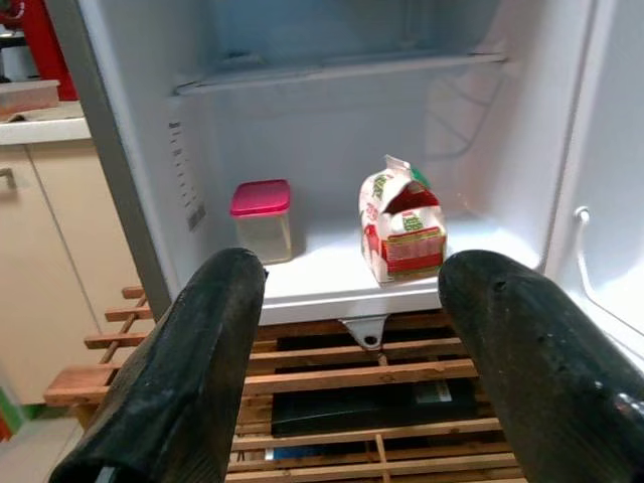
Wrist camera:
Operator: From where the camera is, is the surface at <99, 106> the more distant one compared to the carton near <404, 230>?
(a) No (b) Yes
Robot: (a)
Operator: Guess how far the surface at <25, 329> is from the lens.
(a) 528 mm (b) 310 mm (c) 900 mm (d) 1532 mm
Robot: (c)
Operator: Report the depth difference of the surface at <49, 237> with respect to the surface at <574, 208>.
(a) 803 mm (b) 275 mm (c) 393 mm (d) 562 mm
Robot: (d)
